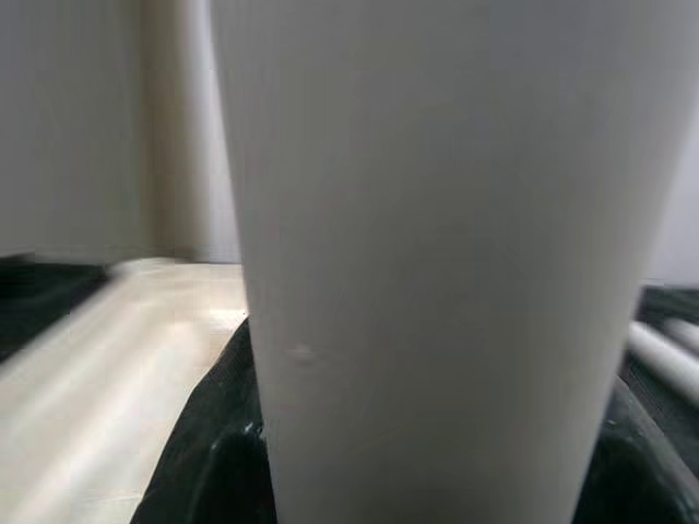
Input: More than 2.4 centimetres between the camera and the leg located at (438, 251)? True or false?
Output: True
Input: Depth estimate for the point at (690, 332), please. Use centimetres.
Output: The camera is 37.1 centimetres from the point at (690, 332).
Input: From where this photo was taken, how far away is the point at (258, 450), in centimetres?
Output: 6.0 centimetres.
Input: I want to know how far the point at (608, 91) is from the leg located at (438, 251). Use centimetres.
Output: Roughly 2.5 centimetres.
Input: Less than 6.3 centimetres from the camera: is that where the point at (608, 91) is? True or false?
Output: True
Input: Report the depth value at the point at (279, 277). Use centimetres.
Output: Its depth is about 5.7 centimetres.
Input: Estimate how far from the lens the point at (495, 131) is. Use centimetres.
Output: That's 4.6 centimetres.
